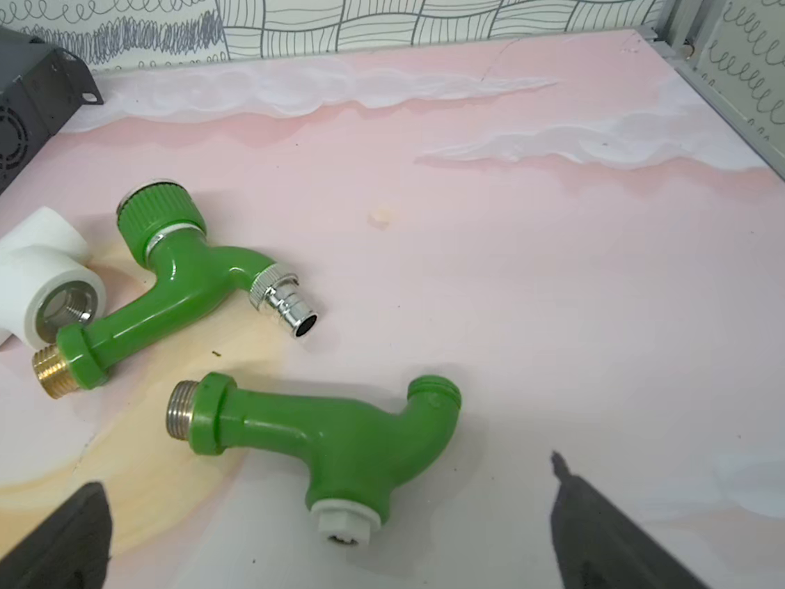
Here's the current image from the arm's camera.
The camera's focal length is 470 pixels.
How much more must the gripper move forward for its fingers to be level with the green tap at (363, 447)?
Roughly 49 millimeters.
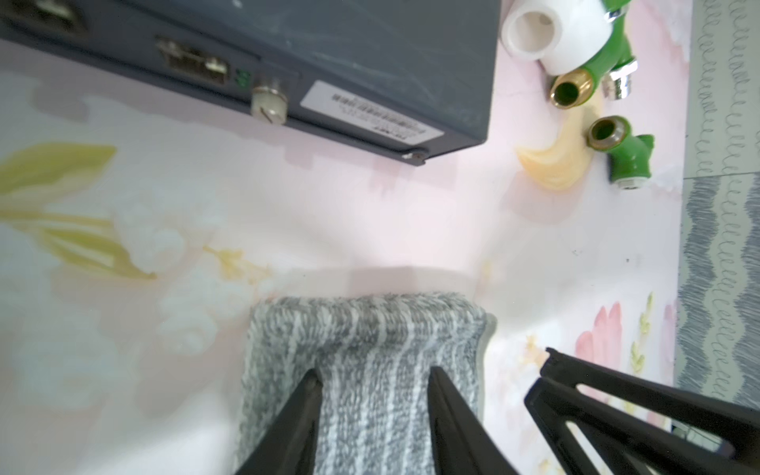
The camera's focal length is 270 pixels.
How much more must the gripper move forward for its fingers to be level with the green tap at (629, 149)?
Roughly 165 millimeters.
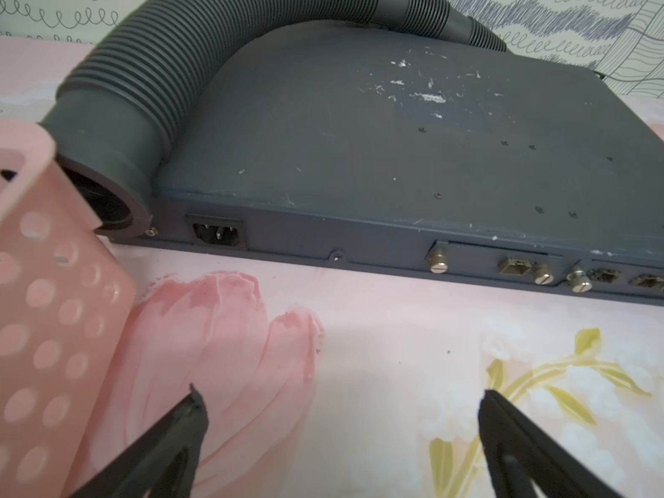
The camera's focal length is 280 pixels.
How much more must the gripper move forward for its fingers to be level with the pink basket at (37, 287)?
Roughly 11 millimeters.
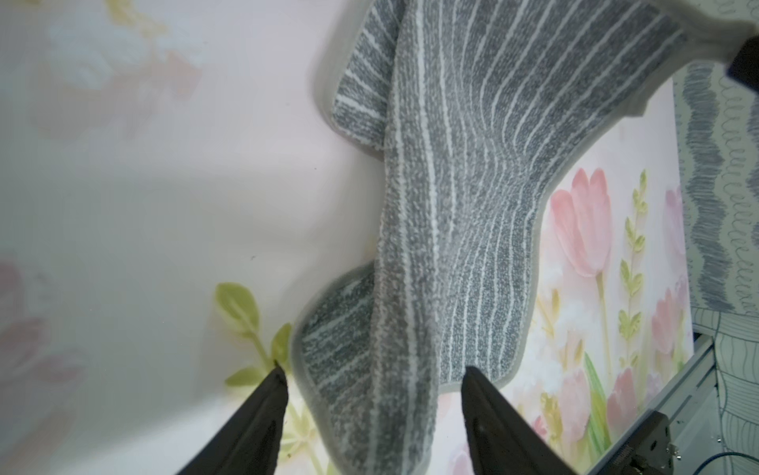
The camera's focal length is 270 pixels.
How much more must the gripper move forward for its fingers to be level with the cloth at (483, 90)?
Roughly 100 millimeters.
